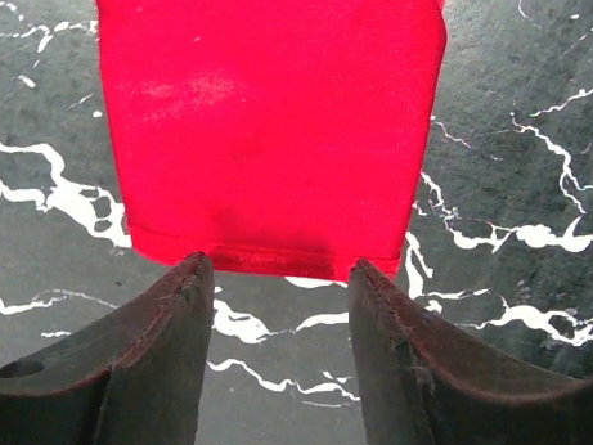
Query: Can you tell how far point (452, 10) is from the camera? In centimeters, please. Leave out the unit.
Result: 16.7
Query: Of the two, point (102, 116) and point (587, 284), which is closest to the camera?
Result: point (102, 116)
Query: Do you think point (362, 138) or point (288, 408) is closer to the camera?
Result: point (362, 138)
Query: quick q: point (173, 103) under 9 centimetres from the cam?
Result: no
